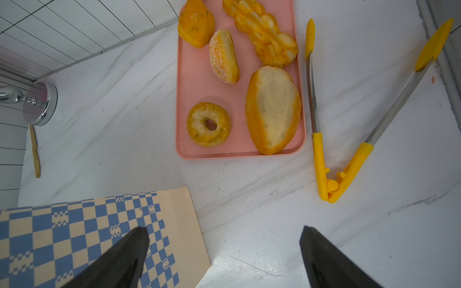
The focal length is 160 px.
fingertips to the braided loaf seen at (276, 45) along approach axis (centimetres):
29.2
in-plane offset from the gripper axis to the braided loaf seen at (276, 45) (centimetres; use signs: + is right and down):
(9.6, -10.8)
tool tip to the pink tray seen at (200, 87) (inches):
13.2
